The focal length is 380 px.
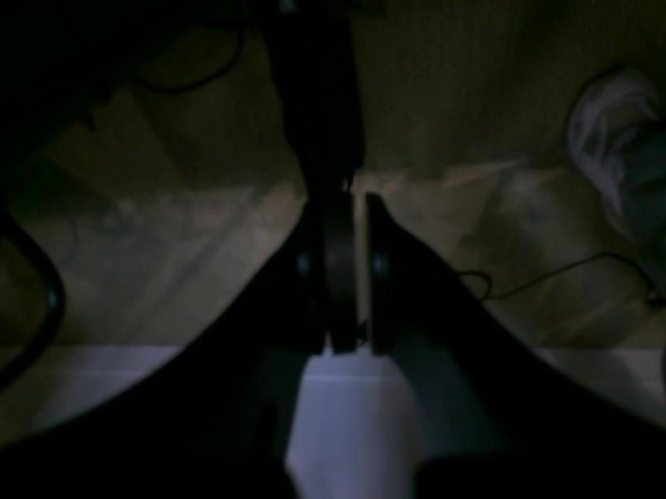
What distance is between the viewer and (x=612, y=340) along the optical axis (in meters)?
0.937

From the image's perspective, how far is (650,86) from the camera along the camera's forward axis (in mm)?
495

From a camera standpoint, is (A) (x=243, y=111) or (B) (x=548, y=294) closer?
(A) (x=243, y=111)

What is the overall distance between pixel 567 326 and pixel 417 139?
25.86 inches

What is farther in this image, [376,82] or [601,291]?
[601,291]

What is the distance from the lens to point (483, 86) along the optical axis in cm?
55.1

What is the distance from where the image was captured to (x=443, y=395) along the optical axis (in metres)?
0.068

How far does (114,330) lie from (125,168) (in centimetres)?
65.4

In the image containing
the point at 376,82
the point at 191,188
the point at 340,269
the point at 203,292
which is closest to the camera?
the point at 340,269

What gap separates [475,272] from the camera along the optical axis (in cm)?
82.0

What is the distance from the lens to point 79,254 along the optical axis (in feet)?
3.136

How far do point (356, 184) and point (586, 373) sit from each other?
84.7 centimetres

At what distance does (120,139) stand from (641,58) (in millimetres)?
835

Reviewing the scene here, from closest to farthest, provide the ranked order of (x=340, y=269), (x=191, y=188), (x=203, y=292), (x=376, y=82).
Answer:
(x=340, y=269)
(x=376, y=82)
(x=191, y=188)
(x=203, y=292)

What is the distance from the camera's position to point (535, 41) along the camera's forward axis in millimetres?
501

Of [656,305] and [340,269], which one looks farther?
[656,305]

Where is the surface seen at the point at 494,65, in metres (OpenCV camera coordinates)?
(0.232, -0.264, 0.529)

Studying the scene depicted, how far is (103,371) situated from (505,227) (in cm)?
131.0

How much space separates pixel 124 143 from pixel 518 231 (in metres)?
0.757

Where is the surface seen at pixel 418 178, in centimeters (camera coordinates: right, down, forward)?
(15.5, -12.7, 67.4)

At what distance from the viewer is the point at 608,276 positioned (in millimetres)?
785

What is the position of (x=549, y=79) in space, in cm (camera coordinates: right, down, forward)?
(31.4, -24.7, 53.0)

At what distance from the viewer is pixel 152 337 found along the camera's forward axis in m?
1.201
